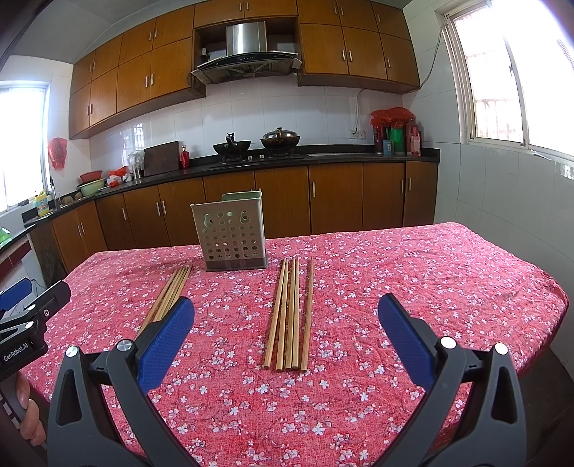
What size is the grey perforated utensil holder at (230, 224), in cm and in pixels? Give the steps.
True size ≈ 15.5 cm
Edges: (225, 194), (232, 270)
Size in pixels = √((232 − 225)² + (270 − 194)²) = 76 px
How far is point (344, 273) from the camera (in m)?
0.398
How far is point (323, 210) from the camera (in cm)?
162.8
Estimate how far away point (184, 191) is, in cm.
149.5
